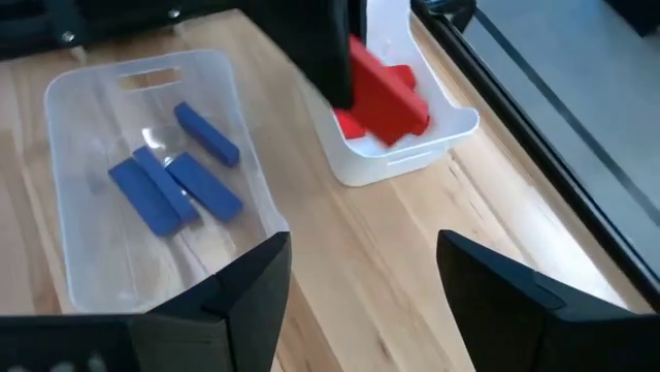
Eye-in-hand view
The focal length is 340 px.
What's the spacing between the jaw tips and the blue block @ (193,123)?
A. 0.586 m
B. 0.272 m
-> B. 0.272 m
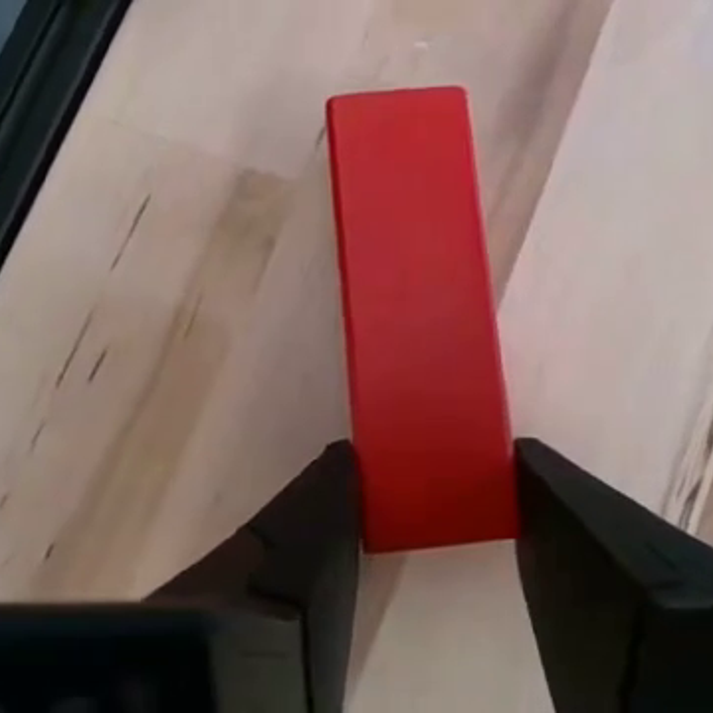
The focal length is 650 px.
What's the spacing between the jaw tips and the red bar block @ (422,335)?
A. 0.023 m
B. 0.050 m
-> A. 0.023 m
